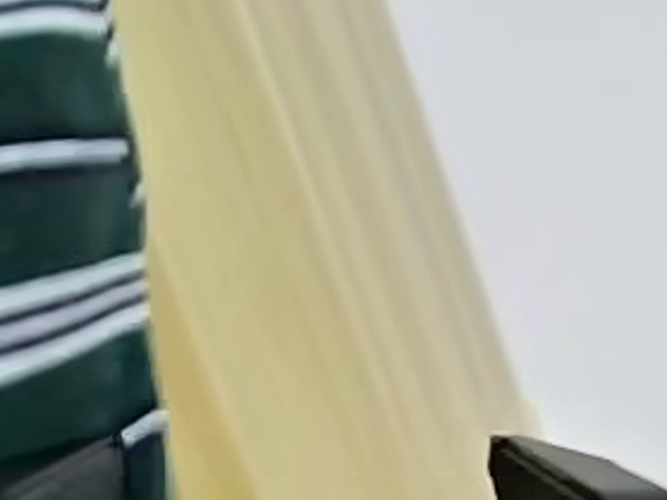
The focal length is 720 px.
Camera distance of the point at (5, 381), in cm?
9.5
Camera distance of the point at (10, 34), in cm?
12.1
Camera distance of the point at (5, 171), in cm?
11.0
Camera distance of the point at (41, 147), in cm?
11.6
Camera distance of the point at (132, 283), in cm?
11.8
